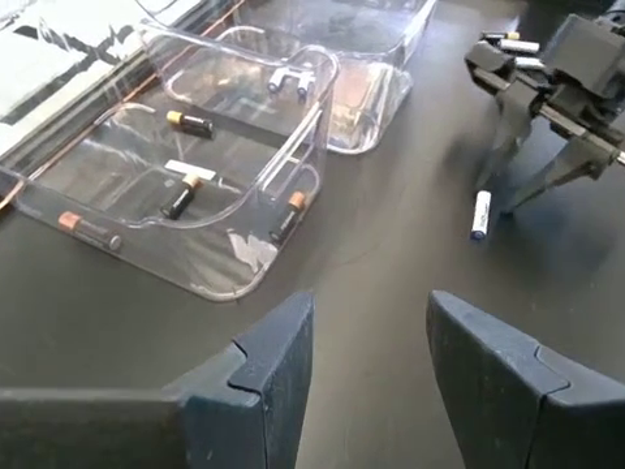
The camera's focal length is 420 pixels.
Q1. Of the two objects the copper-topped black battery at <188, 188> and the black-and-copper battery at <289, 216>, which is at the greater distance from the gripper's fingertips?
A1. the copper-topped black battery

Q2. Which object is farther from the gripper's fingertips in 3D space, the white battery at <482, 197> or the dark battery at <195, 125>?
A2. the dark battery

